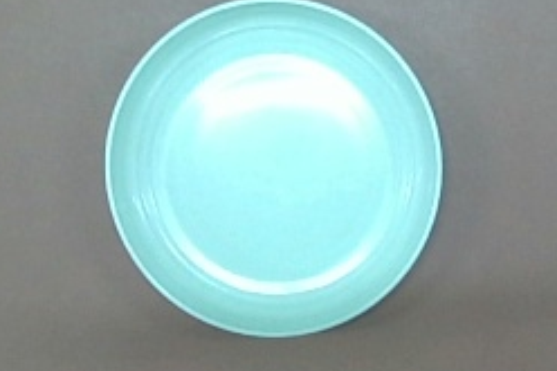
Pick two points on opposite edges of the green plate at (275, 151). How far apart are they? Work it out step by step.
Actual size ≈ 19.6 cm
Edge pixels: (106, 167), (441, 167)
Size in pixels = 441 − 106 = 335 px
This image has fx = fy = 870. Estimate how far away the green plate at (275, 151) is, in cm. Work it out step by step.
Depth = focal length × actual size ÷ size in pixels = 870 × 19.6 ÷ 335 = 50.9 cm
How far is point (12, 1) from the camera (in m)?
0.517
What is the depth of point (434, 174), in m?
0.509
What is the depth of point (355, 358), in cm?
55.5
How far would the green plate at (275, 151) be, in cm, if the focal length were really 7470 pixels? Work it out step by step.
Depth = focal length × actual size ÷ size in pixels = 7470 × 19.6 ÷ 335 = 437.1 cm
